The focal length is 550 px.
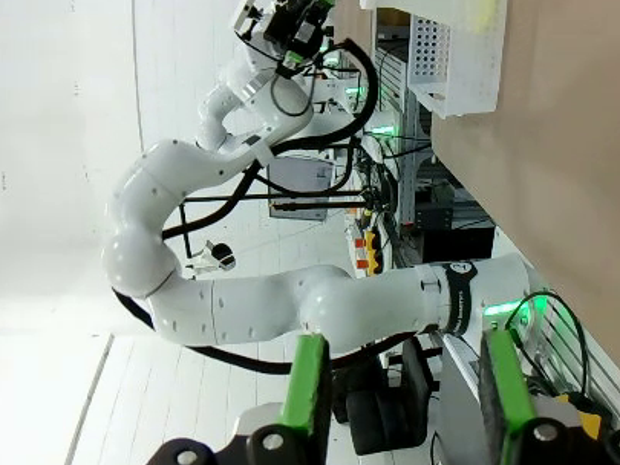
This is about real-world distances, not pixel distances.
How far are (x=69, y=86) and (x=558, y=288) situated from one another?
4.769m

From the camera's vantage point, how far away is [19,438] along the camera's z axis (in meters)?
2.825

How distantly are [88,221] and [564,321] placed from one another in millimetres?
4788

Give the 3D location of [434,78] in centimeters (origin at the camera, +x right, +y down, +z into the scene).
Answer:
(19.9, -25.2, 86.4)

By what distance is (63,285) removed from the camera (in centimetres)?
426.6

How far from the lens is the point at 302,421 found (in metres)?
0.113

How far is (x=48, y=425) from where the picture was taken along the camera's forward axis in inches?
115.74

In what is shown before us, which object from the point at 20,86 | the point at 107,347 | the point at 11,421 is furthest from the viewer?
the point at 20,86

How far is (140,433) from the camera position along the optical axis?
116.36 inches

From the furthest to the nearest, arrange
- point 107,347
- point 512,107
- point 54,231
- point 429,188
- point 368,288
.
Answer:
point 54,231, point 107,347, point 429,188, point 368,288, point 512,107

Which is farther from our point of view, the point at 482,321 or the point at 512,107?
the point at 482,321

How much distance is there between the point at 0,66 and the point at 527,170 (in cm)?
494.4

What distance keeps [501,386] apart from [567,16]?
49.3cm

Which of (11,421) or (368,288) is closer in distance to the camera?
(368,288)

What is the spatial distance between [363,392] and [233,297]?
7.517 feet

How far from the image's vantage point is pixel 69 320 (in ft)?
12.676

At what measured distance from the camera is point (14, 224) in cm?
475.1

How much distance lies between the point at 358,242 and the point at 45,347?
100.48 inches

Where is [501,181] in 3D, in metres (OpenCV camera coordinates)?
(0.247, -0.067, 0.687)

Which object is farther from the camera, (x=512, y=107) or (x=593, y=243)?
(x=512, y=107)

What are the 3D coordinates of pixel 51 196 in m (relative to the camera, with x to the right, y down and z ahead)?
(-2.398, -0.315, 4.740)

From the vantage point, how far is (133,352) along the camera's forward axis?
11.740ft

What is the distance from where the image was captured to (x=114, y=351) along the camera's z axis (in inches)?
141.02
